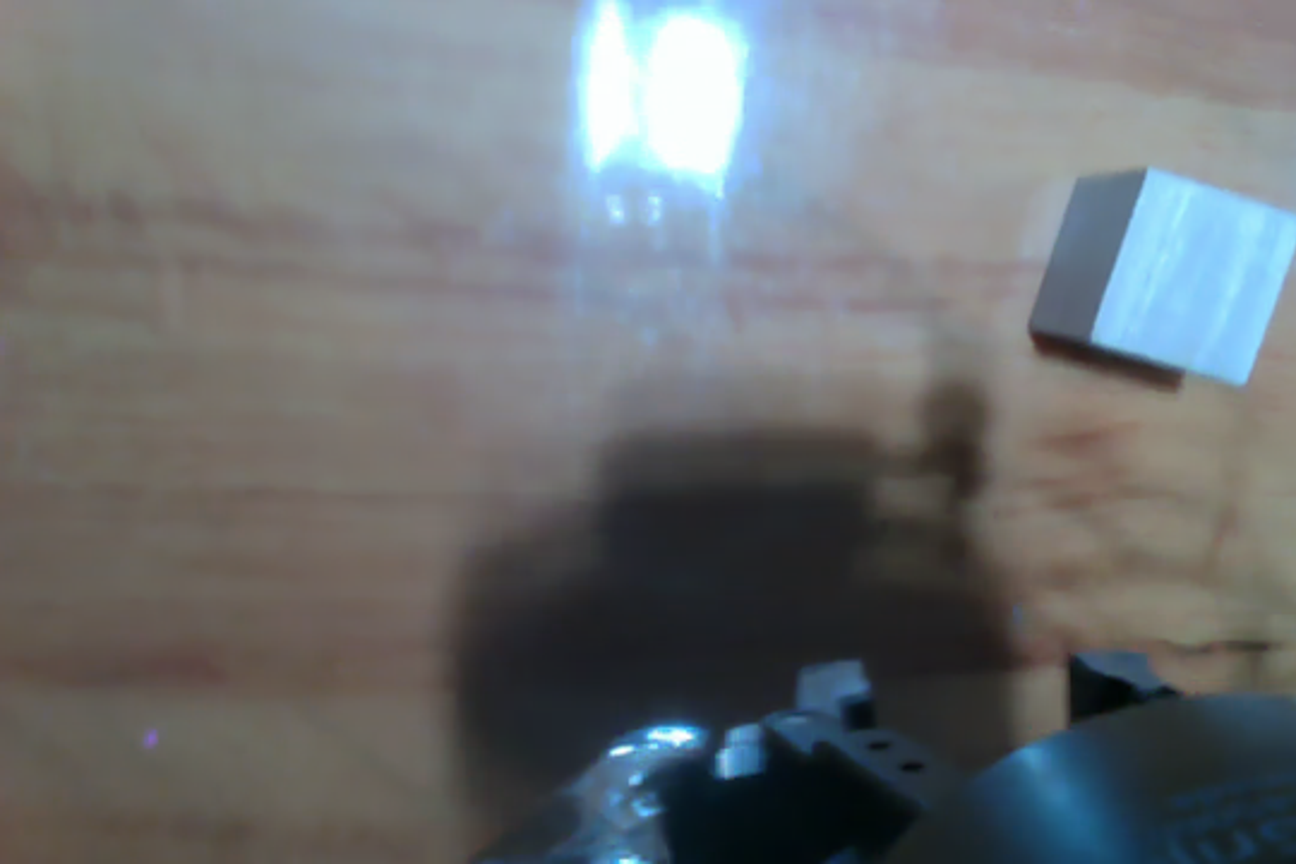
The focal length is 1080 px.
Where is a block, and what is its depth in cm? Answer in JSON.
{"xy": [1172, 255], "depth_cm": 36.5}
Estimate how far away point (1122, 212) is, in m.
0.368
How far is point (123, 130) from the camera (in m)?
0.377
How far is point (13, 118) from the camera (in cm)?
37.3
